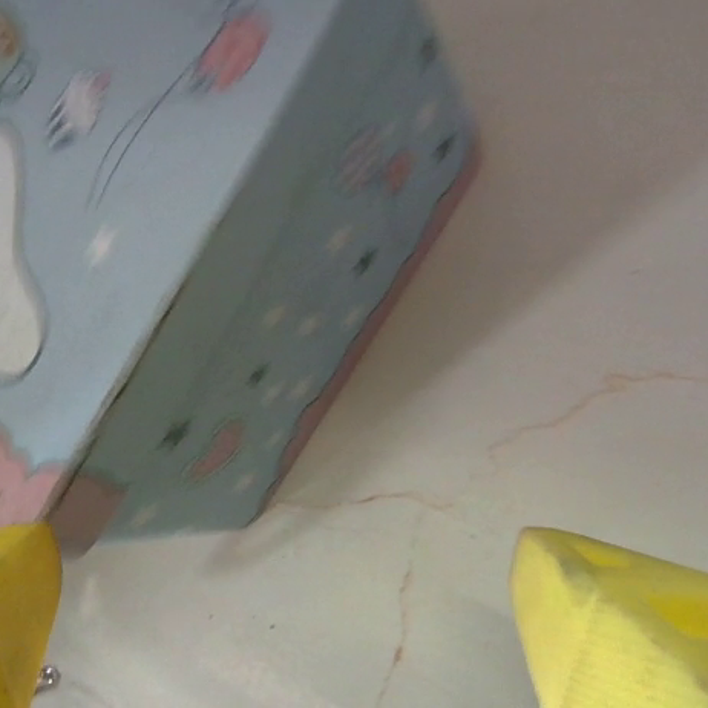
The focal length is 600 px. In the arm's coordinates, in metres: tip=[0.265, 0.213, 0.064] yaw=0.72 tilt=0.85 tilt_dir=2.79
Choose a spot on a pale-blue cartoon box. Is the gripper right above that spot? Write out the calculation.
Pale-blue cartoon box: at (117, 213)
Where the gripper would land: (396, 536)
Offset right in the picture ≈ -0.021 m
Offset up in the picture ≈ 0.055 m
Picture right, in the arm's axes = (cos(yaw), sin(yaw)) = (cos(0.72), sin(0.72)) = (0.752, 0.659)
Picture up, in the arm's axes = (-sin(yaw), cos(yaw)) = (-0.659, 0.752)
Move = offset right × picture right + offset up × picture up = -0.021 × (0.752, 0.659) + 0.055 × (-0.659, 0.752) = (-0.052, 0.028) m
Target = tip + move = (0.265, 0.213) + (-0.052, 0.028) = (0.213, 0.241) m
Distance to move = √((-0.052)² + 0.028²) = 0.059 m
Lined up (within 0.02 m)? 0.059 ≥ 0.02, so no
